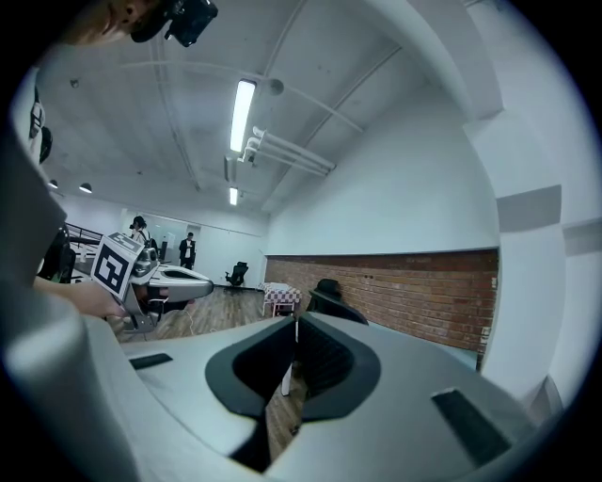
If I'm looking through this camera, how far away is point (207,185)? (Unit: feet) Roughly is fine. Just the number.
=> 12
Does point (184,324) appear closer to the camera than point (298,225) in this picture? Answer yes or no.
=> Yes
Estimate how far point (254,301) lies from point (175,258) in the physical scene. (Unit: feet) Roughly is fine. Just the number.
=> 10
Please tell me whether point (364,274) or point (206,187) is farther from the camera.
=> point (206,187)
